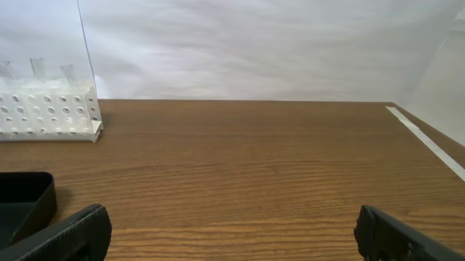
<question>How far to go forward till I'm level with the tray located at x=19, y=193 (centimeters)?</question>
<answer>13.5 cm</answer>
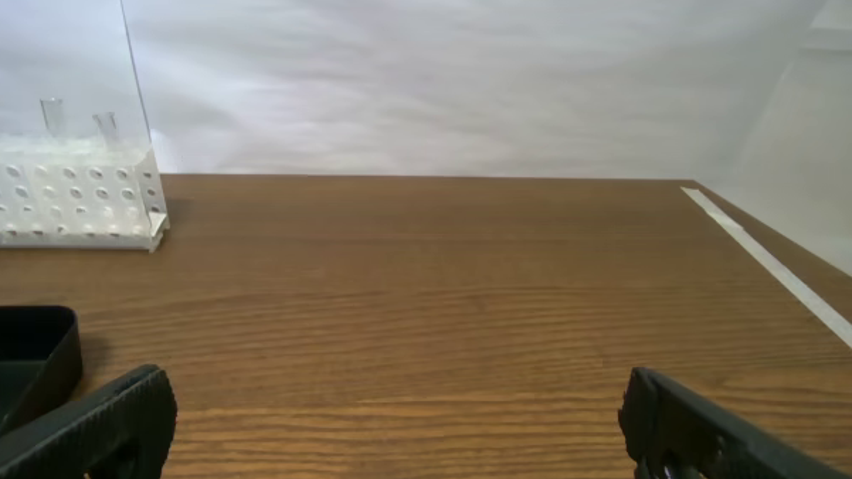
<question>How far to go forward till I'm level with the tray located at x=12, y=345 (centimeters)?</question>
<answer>13.7 cm</answer>
